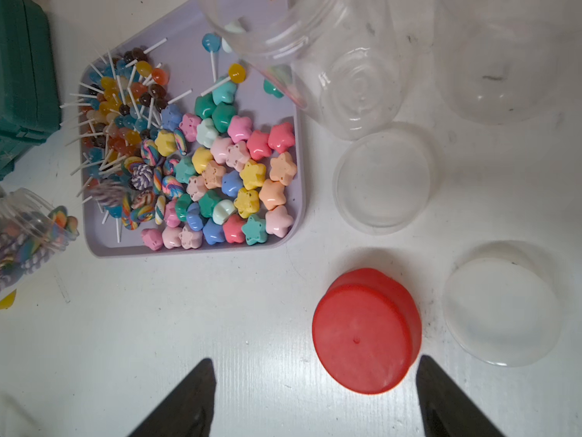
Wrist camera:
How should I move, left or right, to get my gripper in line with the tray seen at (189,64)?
Left, judging by the image.
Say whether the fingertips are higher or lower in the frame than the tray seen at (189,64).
The fingertips are lower in the frame.
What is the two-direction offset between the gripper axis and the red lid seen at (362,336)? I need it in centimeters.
It's 3.2 cm right and 4.1 cm down in the gripper's frame.
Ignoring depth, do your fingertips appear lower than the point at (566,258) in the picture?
Yes.
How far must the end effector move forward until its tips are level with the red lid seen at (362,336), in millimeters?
53 mm or so.
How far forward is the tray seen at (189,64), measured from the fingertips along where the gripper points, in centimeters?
23.6 cm ahead.
